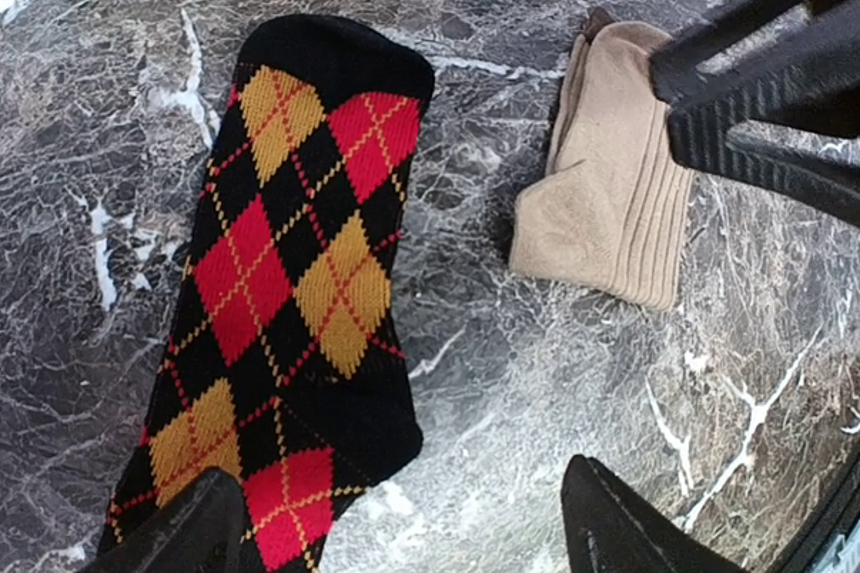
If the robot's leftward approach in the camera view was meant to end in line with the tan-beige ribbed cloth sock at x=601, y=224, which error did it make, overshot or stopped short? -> overshot
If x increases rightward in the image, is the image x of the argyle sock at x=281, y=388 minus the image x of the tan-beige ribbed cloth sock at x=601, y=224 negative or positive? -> negative
